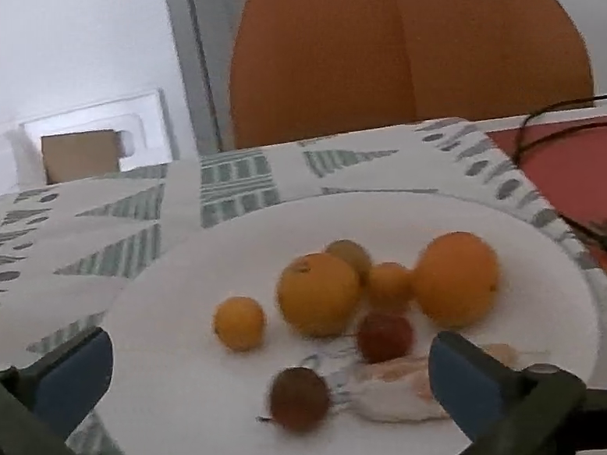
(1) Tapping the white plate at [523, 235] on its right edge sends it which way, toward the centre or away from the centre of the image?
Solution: Toward the centre.
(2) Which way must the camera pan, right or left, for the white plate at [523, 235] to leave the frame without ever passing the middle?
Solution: Left.
